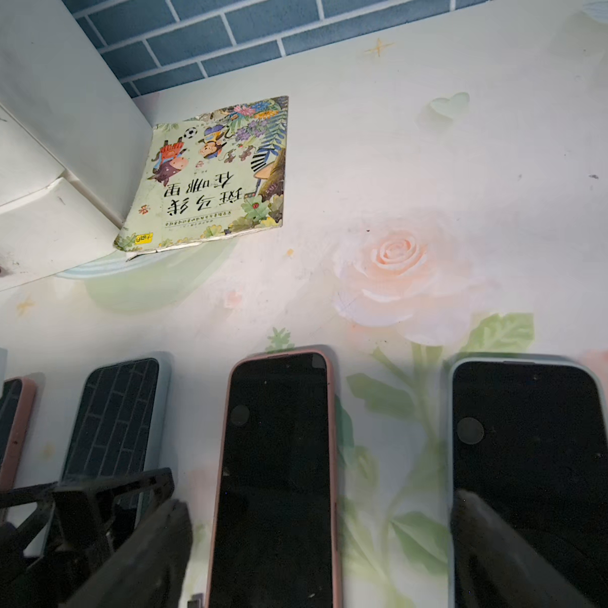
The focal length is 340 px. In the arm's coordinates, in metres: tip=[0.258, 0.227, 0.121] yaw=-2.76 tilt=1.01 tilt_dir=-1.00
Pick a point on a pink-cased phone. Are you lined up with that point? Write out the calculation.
Pink-cased phone: at (298, 351)
Spot straight below the gripper: (374, 518)
Offset right in the image ≈ -0.042 m
Offset up in the image ≈ 0.093 m
Image right, in the arm's axes = (cos(yaw), sin(yaw)) = (cos(-2.76), sin(-2.76)) = (-0.928, -0.372)
Image up, in the arm's axes = (-sin(yaw), cos(yaw)) = (0.372, -0.928)
Move = offset right × image right + offset up × image up = -0.042 × (-0.928, -0.372) + 0.093 × (0.372, -0.928) = (0.074, -0.071) m
Target = tip + move = (0.258, 0.227) + (0.074, -0.071) = (0.332, 0.156) m
Length of the move = √(0.074² + (-0.071)²) = 0.103 m
Lined up (within 0.02 m)? 0.103 ≥ 0.02, so no
